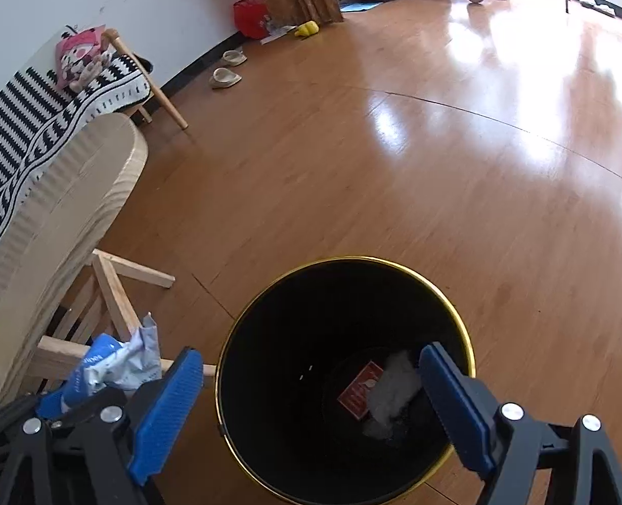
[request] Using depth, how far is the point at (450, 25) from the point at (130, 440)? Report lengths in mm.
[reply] 1694 millimeters
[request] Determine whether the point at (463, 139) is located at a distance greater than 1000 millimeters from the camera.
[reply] nope
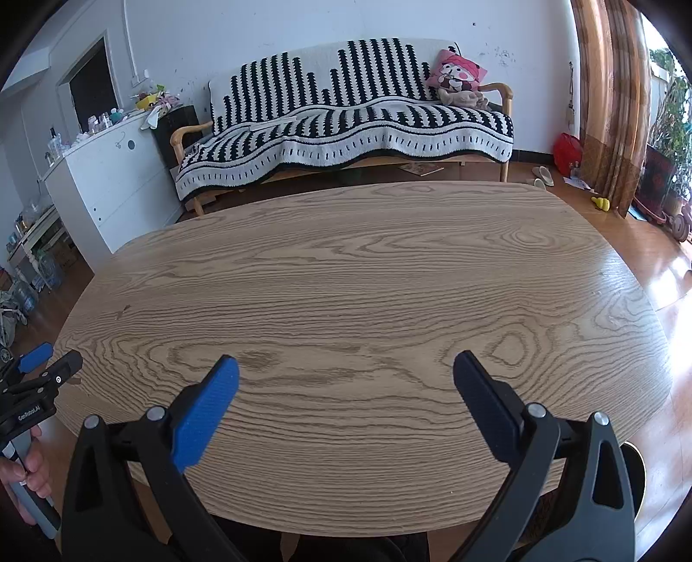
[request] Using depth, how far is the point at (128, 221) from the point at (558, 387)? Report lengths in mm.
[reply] 1772 millimeters
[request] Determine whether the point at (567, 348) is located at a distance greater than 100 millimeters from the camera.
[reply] yep
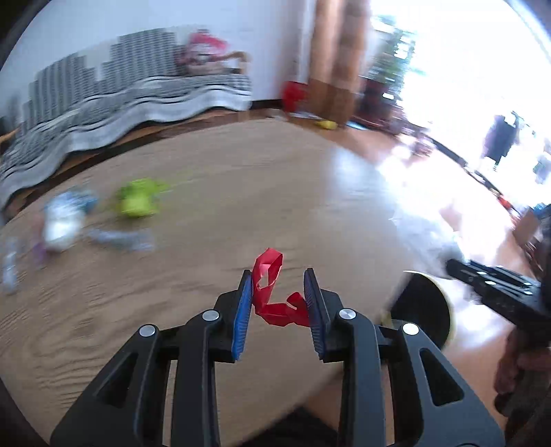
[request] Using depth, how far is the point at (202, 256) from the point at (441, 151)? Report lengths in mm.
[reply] 3412 millimeters
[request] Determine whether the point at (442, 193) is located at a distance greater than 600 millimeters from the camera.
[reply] yep
